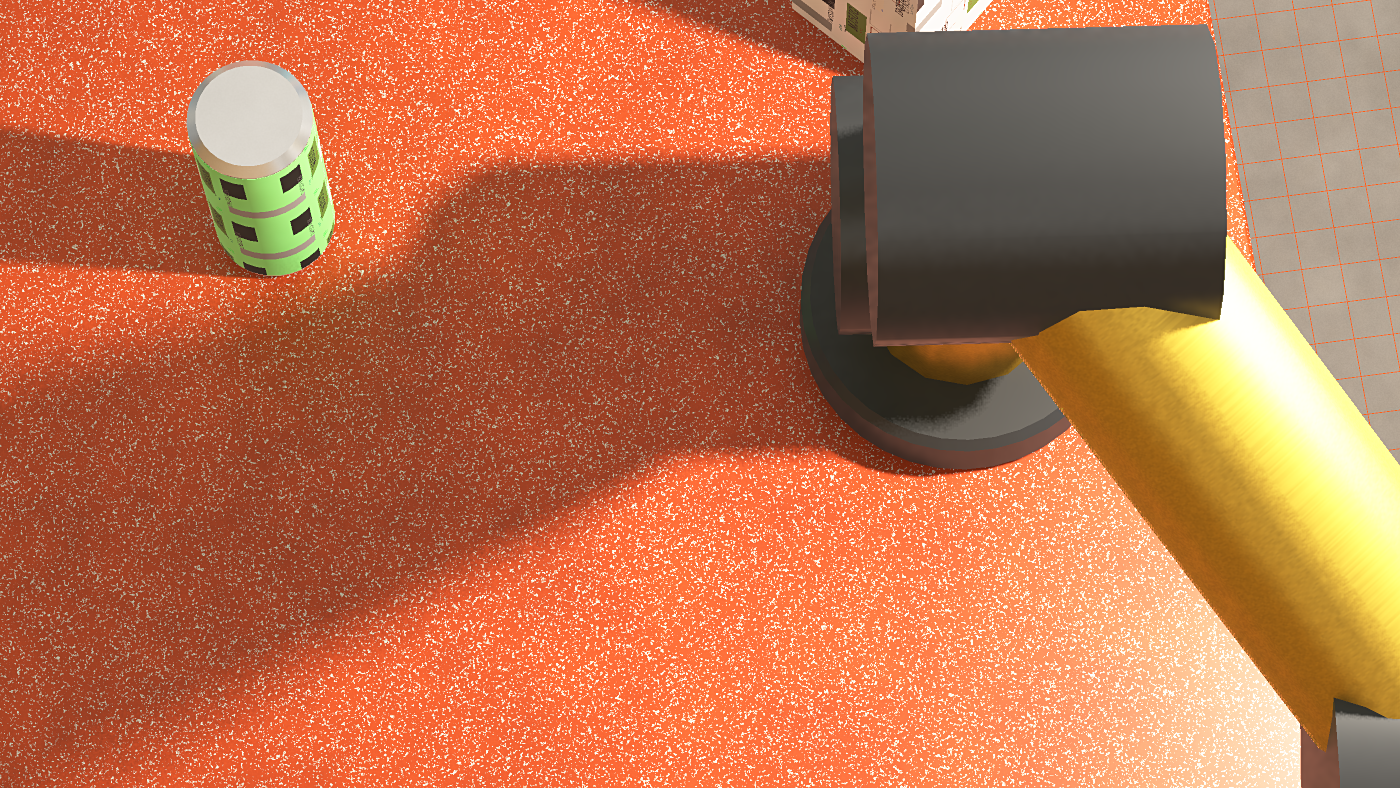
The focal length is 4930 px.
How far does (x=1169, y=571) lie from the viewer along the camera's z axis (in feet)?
7.027

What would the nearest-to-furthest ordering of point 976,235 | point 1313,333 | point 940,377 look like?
point 976,235 < point 940,377 < point 1313,333

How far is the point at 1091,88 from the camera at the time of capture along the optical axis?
1.633 metres

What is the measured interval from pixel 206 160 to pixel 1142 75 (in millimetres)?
552

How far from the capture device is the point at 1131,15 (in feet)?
7.283

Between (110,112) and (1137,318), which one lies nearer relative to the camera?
(1137,318)

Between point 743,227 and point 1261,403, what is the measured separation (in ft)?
1.842

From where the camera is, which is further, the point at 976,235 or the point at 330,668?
the point at 330,668

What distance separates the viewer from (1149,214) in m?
1.626

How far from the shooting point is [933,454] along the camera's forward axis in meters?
2.135

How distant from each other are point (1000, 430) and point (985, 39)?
48.6 cm

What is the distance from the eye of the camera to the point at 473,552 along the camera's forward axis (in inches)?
84.46

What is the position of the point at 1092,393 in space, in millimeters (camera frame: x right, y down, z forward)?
(132, 0, 1663)

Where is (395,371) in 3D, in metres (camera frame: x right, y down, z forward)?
(-0.134, -0.010, 2.170)

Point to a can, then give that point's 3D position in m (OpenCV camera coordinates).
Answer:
(261, 167), at (-0.183, -0.095, 2.058)

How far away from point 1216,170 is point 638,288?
1.942 feet

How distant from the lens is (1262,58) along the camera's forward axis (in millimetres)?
3045

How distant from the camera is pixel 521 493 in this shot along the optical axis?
2153 millimetres
